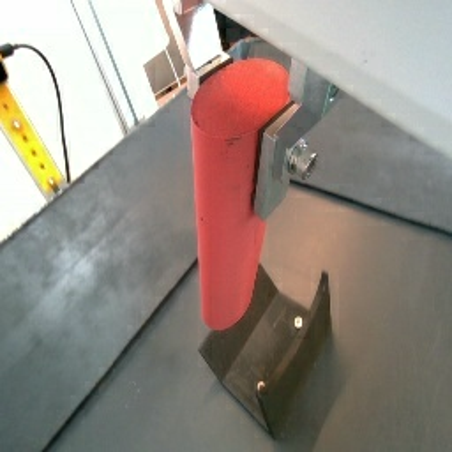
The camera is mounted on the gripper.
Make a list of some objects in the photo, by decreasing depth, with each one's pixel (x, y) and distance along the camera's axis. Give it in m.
- yellow metal bar: [15, 124], 0.421 m
- black metal bracket: [265, 357], 0.330 m

